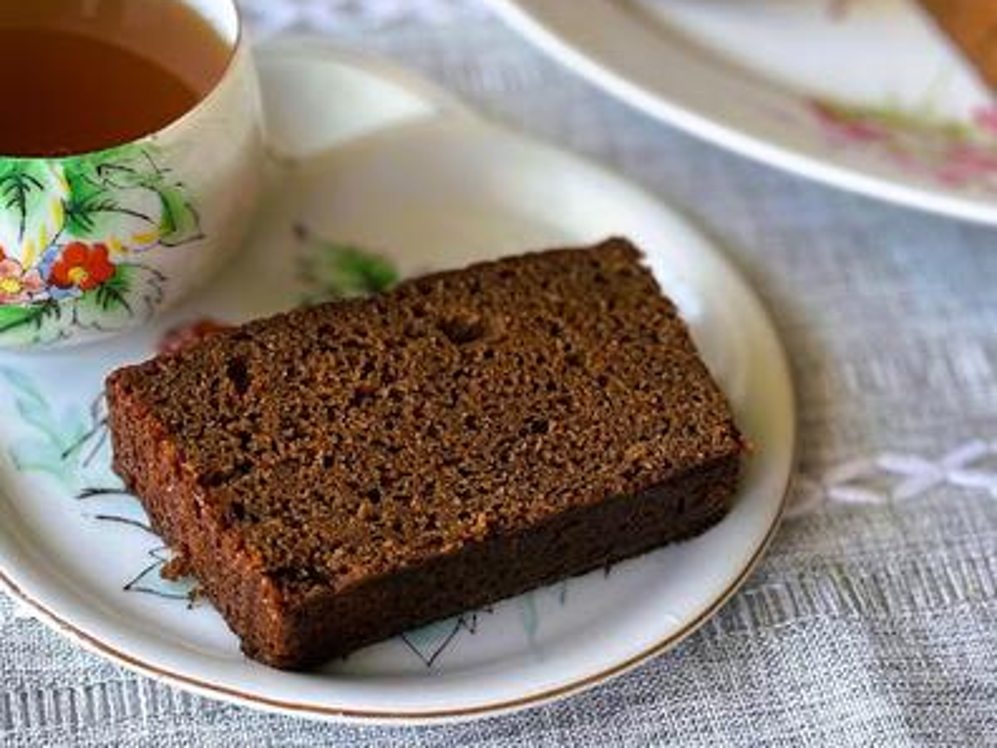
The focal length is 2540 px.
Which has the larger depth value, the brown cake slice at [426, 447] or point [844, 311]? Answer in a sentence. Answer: Between the brown cake slice at [426, 447] and point [844, 311], the one lying at greater depth is point [844, 311].
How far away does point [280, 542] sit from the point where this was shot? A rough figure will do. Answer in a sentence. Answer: Point [280, 542] is at a depth of 42cm.
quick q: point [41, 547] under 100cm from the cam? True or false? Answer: True
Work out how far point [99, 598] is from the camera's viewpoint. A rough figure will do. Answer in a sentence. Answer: Relative to the camera, point [99, 598] sits at a depth of 44cm.
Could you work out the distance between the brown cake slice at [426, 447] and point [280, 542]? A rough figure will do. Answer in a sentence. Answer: As the crow flies, the brown cake slice at [426, 447] to point [280, 542] is 3cm.
